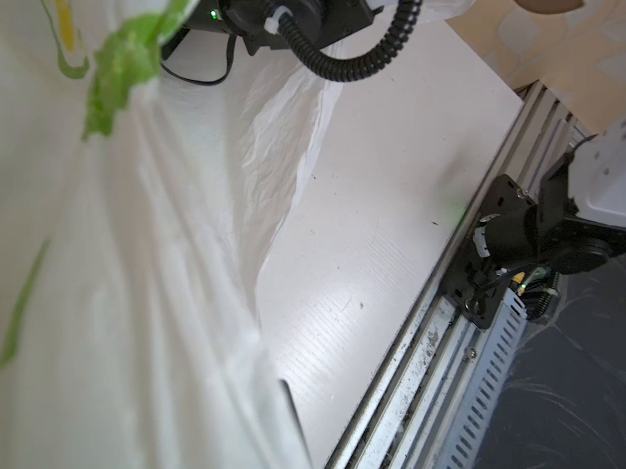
The surface at (x=338, y=191) further away than the surface at (x=531, y=190)? Write 1 for yes and 0 for no. Answer: 0
between the surface at (x=545, y=48) and the surface at (x=340, y=5) which is further from camera Answer: The surface at (x=545, y=48) is further.
Work out how far the surface at (x=545, y=48) is from the surface at (x=419, y=157). In centimetres, please. Answer: Somewhere around 30.7 centimeters.
Which one is more in the foreground, the surface at (x=454, y=83) or the surface at (x=526, y=422)? Answer: The surface at (x=526, y=422), by the look of it.
How far away does the surface at (x=419, y=157) sit from the point where this was shot in centimetres? Answer: Maybe 43.1 centimeters.
What is the distance between the surface at (x=454, y=83) and the surface at (x=340, y=5), measured point to point in centimetres? Answer: Looks like 37.0 centimeters.
